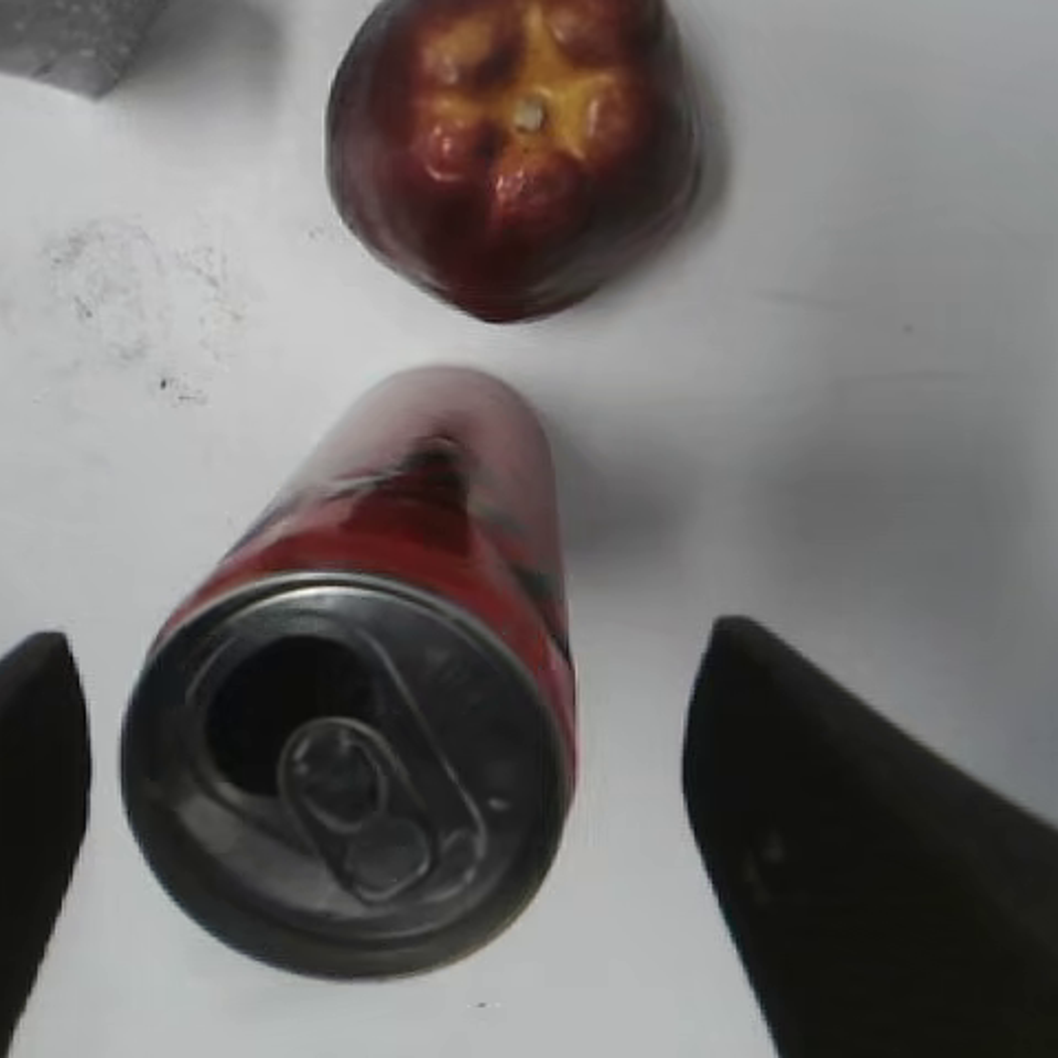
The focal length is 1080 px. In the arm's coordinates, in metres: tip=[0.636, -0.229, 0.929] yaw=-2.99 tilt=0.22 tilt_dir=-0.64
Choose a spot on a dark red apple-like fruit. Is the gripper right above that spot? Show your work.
Dark red apple-like fruit: pixel (512, 137)
Going straight down, the gripper lands at: (395, 699)
Error right in the picture ~ 0.009 m
Error up in the picture ~ 0.065 m
Picture right, in the arm's axes = (cos(yaw), sin(yaw)) = (cos(-2.99), sin(-2.99)) = (-0.989, -0.151)
Picture up, in the arm's axes = (-sin(yaw), cos(yaw)) = (0.151, -0.989)
Move = error right * picture right + error up * picture up = 0.009 * (-0.989, -0.151) + 0.065 * (0.151, -0.989) = (0.001, -0.066) m
Goal = tip + move = (0.636, -0.229) + (0.001, -0.066) = (0.637, -0.295) m
Length of the move = sqrt(0.001**2 + (-0.066)**2) = 0.066 m
Lined up (within 0.02 m)? 0.066 >= 0.02, so no
